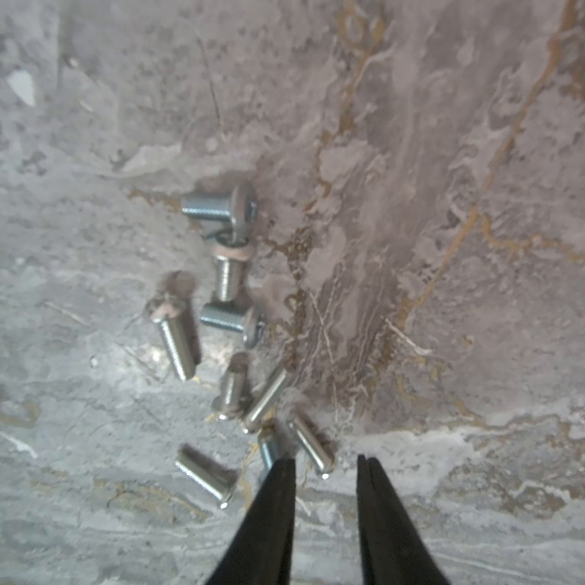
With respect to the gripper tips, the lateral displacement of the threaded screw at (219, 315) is 30 mm to the left.
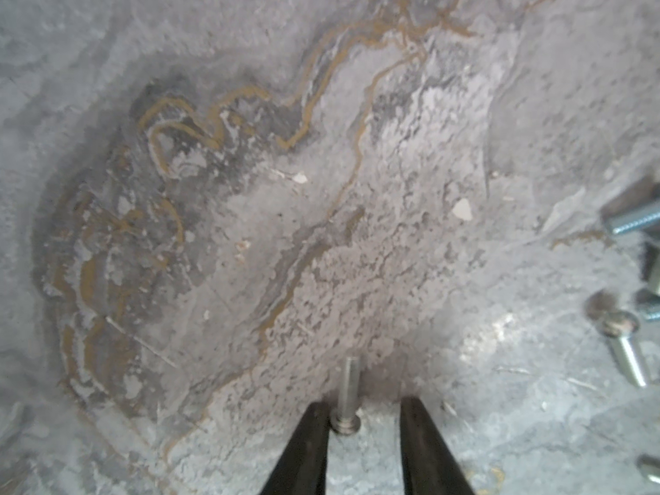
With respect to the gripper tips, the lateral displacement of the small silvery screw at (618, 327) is 69 mm to the right.
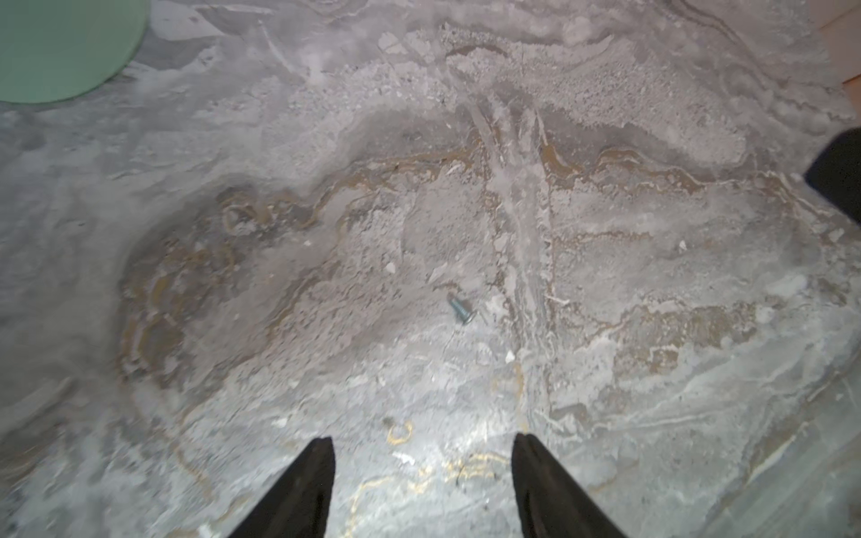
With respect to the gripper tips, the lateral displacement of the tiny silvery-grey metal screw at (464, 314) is 24 mm to the right.
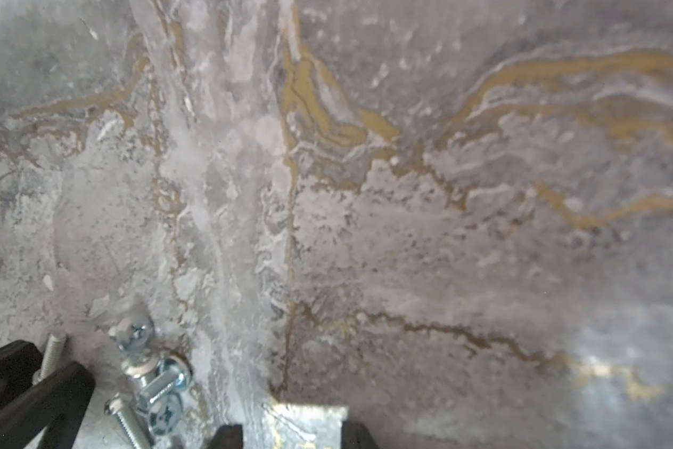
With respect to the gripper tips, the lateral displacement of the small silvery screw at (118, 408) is 66 mm to the left.
